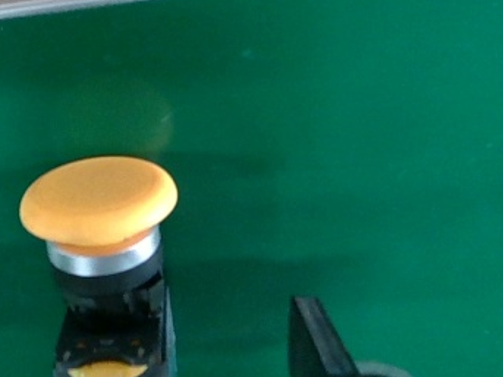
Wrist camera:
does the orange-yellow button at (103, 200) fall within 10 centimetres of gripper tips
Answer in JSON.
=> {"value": true}
